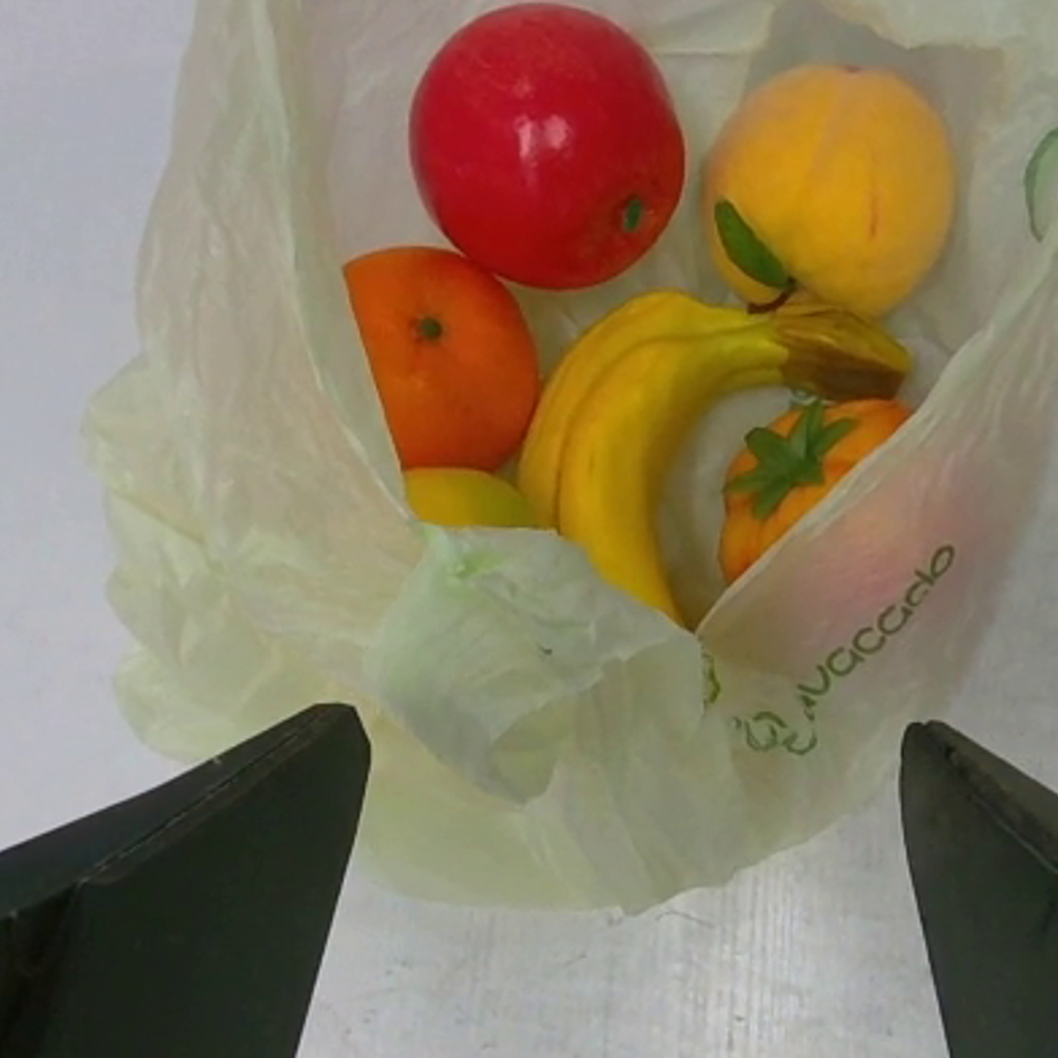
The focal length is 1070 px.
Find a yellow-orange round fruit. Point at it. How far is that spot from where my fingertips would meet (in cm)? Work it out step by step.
Where the fingertips would meet: at (626, 741), depth ≈ 14.9 cm
Yellow-orange round fruit: at (832, 188), depth ≈ 30.9 cm
Forward = object depth − fingertip depth = 30.9 − 14.9 = 16.0 cm
Right of the fingertips ≈ 5.4 cm
Down from the fingertips ≈ -14.2 cm
Distance = √(forward² + right² + down²) = √(16.0² + 5.4² + (-14.2)²) = 22.1 cm
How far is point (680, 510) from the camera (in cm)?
35.2
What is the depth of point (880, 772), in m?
0.321
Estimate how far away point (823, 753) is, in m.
0.307
